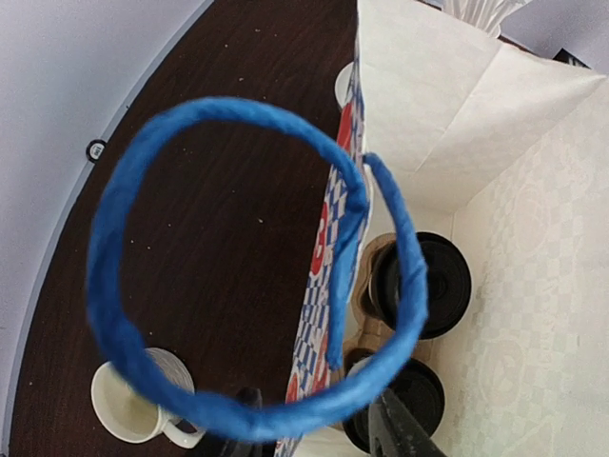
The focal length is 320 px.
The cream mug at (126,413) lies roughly 32.6 cm from the fingertips.
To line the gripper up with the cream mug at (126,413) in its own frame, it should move 21.7 cm left and 21.5 cm down.
